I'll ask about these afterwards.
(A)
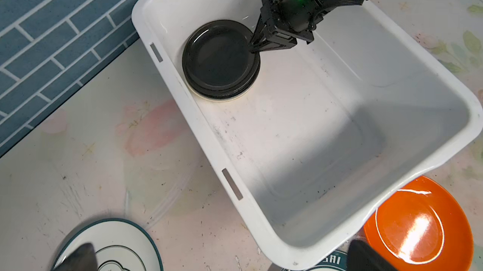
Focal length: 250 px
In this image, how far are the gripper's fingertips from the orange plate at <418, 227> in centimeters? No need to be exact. 44 centimetres.
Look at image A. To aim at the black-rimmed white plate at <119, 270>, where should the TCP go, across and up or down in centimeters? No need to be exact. 15 centimetres to the left, then 30 centimetres down.
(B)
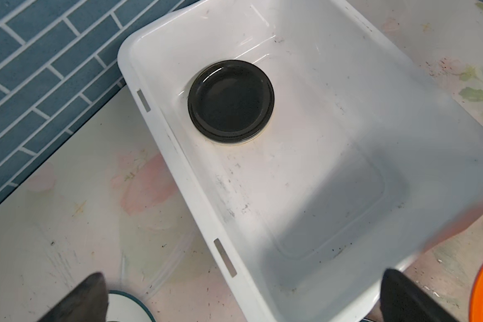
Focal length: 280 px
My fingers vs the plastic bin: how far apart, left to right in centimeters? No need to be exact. 10 centimetres to the left.
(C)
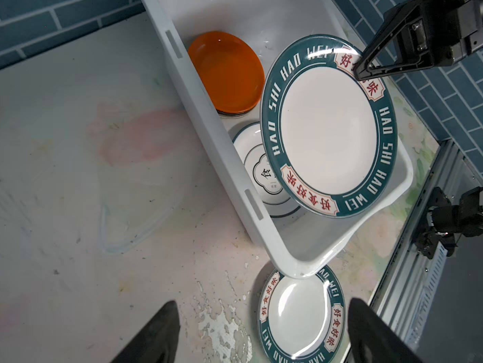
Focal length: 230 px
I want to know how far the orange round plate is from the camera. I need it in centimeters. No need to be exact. 44 centimetres.
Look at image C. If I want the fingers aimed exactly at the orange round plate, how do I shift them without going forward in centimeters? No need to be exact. 6 centimetres to the left, then 6 centimetres up.
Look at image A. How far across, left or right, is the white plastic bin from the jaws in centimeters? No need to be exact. 9 centimetres to the right.
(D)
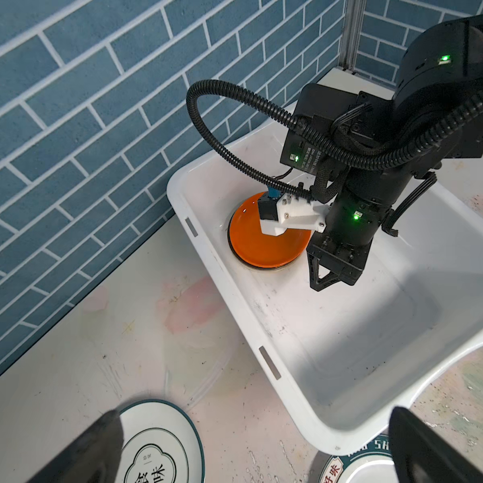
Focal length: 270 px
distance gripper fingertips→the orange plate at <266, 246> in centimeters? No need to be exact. 41 centimetres.
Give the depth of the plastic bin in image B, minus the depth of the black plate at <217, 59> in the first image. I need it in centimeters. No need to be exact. -15 centimetres.
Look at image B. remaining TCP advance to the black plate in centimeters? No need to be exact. 39 centimetres.
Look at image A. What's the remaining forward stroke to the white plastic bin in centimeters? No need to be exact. 11 centimetres.
